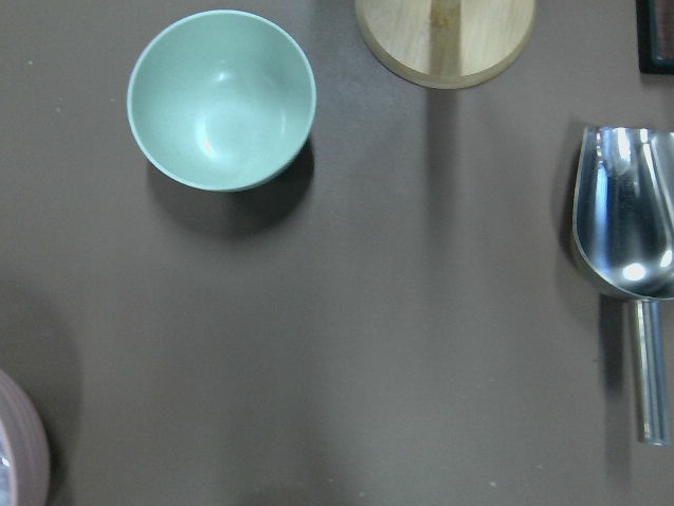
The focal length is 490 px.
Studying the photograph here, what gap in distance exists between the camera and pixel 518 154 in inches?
15.64

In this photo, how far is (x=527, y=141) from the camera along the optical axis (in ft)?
1.307

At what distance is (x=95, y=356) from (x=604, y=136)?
0.432m

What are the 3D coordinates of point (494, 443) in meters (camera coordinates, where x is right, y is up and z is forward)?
(0.118, -0.143, 0.367)

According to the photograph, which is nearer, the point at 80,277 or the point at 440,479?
the point at 440,479

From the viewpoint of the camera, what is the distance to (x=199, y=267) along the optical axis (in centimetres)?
39.0

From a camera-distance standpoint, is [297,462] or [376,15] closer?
[297,462]

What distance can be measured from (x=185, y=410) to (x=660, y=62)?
0.471 m

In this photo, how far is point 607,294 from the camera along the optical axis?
1.179ft

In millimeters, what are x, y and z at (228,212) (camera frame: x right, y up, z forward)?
(-88, 33, 395)

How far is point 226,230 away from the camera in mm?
393

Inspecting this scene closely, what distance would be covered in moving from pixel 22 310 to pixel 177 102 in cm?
20.6

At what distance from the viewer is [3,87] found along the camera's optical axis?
0.413m

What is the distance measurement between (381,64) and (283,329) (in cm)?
23.4

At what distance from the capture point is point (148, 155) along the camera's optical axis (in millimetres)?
342

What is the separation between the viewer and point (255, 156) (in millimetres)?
394

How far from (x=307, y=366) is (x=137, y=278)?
152 millimetres

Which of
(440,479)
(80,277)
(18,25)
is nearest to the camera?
(440,479)

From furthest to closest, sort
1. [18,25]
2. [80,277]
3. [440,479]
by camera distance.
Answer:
[18,25] > [80,277] > [440,479]

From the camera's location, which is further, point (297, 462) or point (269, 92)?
point (269, 92)

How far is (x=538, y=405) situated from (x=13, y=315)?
41.4cm

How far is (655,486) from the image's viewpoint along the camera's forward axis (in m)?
0.361

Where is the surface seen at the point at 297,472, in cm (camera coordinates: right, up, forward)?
(-2.9, -16.5, 36.8)
